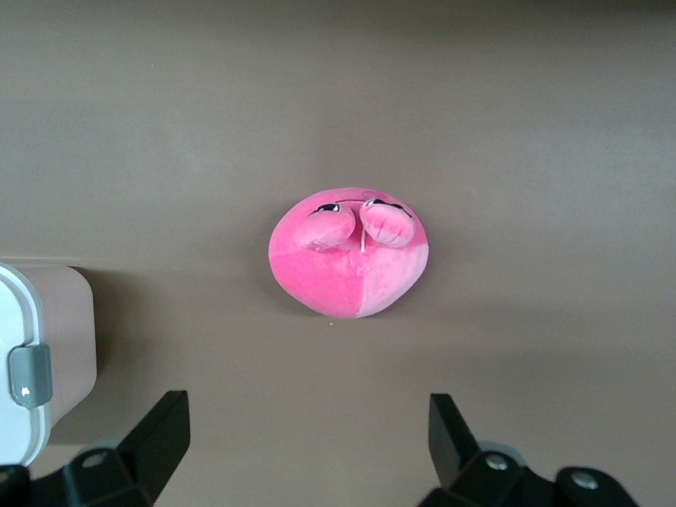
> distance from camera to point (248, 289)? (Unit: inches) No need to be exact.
Roughly 22 inches.
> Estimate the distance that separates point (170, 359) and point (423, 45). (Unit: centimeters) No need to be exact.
That's roughly 55 centimeters.
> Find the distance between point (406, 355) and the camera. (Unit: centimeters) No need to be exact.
57 centimeters from the camera.
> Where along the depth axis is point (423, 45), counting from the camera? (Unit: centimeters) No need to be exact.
Roughly 53 centimeters.
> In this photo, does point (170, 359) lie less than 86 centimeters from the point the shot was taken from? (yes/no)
Yes
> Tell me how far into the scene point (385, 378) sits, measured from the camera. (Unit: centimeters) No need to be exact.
Roughly 58 centimeters.
